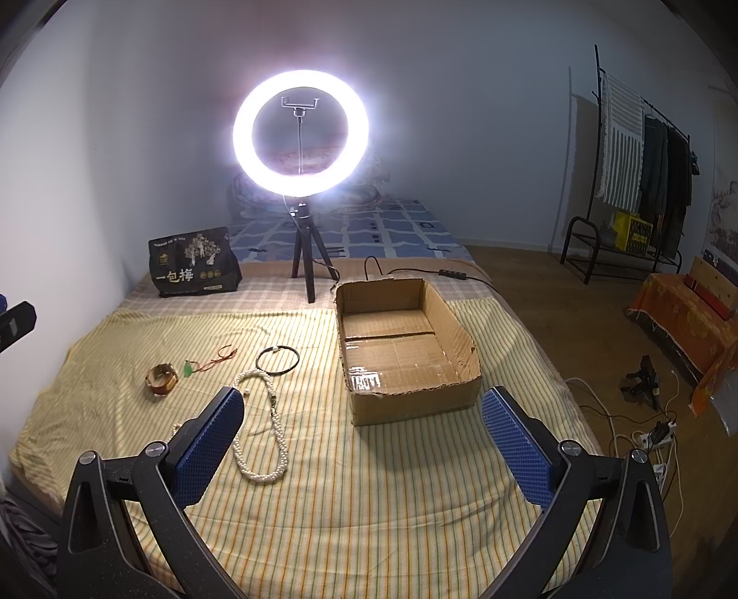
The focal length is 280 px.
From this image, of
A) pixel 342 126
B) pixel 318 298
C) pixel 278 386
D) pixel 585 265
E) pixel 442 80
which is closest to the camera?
pixel 278 386

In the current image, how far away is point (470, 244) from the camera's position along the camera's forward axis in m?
1.899

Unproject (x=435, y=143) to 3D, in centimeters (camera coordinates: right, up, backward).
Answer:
(45.6, 102.0, -153.4)

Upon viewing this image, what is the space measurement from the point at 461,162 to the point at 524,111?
0.644 meters

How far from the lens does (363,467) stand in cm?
27.8

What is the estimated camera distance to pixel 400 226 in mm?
1128

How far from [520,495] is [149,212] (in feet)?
3.528

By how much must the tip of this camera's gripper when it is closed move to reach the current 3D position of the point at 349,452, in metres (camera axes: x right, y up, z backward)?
(-0.017, -0.130, -0.165)

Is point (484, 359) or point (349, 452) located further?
point (484, 359)

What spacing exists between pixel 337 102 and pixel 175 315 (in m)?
0.554

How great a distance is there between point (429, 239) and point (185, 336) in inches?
33.30

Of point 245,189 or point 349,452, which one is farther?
point 245,189

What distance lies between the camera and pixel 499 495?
9.17 inches

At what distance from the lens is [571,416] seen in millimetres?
309

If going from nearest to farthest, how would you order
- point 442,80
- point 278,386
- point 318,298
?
point 278,386 < point 318,298 < point 442,80

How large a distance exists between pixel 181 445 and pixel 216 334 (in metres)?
0.466

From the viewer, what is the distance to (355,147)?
18.97 inches

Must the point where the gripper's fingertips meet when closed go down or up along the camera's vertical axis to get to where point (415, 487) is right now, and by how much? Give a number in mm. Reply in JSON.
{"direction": "down", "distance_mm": 156}

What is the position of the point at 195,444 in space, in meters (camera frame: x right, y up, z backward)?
(-0.051, -0.042, -0.068)

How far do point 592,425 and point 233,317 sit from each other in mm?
1025

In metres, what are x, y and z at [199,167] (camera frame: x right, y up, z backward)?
(-0.672, 0.573, -0.929)

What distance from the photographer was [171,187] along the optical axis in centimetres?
76.4

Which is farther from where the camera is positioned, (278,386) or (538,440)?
(278,386)

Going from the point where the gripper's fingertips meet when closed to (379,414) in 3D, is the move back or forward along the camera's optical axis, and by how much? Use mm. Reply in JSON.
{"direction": "forward", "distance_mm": 186}

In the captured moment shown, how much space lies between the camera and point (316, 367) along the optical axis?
0.413 m

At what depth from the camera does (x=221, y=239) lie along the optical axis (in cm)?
58.0

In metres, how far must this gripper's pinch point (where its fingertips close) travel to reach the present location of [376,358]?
0.301
